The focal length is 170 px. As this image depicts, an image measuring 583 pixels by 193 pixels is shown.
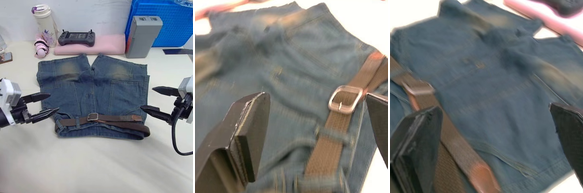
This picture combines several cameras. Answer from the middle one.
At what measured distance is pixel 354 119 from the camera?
22.6cm

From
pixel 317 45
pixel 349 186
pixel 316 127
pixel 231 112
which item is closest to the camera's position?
pixel 231 112

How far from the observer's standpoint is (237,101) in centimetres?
8.0

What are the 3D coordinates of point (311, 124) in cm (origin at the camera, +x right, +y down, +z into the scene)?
(2.7, 3.7, 22.2)

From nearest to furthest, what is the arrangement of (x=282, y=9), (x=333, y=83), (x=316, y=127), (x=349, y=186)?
(x=349, y=186) < (x=316, y=127) < (x=333, y=83) < (x=282, y=9)

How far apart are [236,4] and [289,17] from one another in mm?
179

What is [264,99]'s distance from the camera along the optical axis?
0.311ft

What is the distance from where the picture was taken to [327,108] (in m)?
0.238

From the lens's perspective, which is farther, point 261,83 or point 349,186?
point 261,83

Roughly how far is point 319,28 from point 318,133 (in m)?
0.286

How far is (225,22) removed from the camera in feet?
1.376

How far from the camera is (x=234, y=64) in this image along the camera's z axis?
30.6 centimetres

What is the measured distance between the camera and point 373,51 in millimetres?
347

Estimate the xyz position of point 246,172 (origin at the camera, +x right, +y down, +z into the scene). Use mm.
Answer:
(-19, 33, 72)

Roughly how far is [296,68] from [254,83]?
0.081 meters

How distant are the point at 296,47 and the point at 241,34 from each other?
11.1 centimetres

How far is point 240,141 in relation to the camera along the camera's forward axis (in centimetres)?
6.4

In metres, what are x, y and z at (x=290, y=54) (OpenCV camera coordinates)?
(-0.002, -0.086, 0.342)

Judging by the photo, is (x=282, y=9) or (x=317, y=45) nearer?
(x=317, y=45)

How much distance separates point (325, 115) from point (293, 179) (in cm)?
9.5

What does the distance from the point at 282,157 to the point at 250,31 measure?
0.250 meters

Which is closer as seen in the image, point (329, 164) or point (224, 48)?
point (329, 164)

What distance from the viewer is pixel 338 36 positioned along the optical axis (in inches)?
15.46
